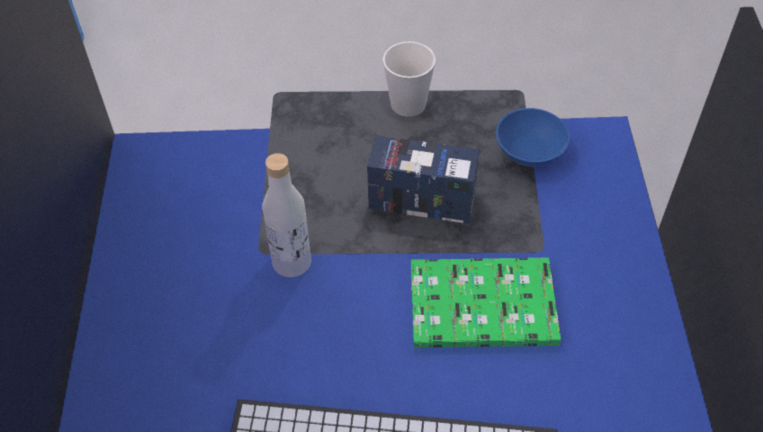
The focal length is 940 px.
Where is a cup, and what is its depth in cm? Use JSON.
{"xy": [408, 88], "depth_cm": 155.5}
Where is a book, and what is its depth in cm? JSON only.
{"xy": [483, 302], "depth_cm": 136.8}
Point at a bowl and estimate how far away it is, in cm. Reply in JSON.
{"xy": [532, 137], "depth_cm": 158.2}
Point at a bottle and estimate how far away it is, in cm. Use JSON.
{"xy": [285, 220], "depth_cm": 130.9}
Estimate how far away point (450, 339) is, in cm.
133.1
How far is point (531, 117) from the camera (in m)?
1.579
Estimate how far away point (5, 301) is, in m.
1.113
